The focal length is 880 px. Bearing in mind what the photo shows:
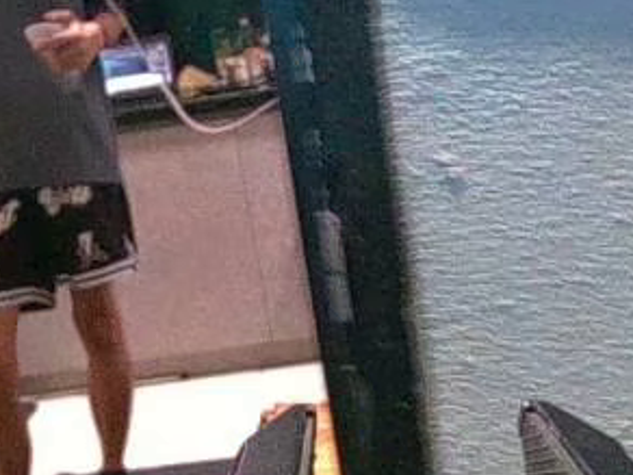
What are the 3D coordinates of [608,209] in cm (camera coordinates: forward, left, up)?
(26.8, -8.9, 0.9)

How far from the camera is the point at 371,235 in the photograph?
271 millimetres

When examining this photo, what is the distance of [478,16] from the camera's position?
254 mm

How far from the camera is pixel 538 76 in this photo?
0.847 feet

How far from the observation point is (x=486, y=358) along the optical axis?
279 millimetres

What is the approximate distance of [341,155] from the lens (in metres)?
0.265

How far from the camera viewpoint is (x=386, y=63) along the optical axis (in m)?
0.259

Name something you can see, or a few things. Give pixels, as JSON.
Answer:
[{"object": "person", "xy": [27, 131]}]

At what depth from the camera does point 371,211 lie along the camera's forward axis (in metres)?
0.269

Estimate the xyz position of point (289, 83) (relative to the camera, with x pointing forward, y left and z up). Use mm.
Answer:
(262, 8, 45)

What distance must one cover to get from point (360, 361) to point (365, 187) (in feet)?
0.185

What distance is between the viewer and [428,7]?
254 millimetres

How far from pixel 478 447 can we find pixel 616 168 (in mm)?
100
